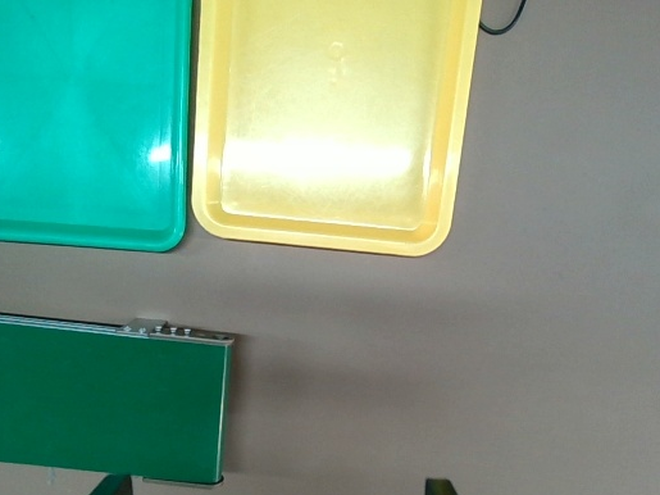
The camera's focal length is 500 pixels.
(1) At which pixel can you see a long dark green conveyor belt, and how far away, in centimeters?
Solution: (55, 391), 50 cm
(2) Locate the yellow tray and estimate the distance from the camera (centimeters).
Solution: (319, 241), 52 cm
